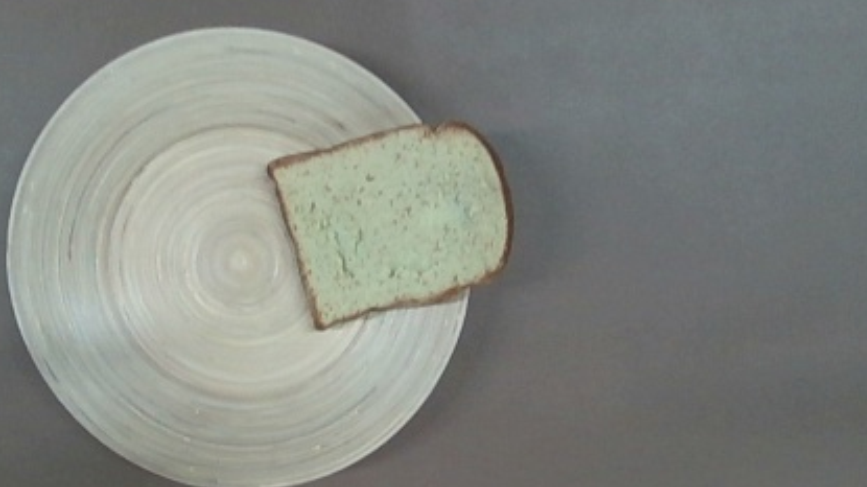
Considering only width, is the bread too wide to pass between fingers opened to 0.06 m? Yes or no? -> yes
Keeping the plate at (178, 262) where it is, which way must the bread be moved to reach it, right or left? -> left
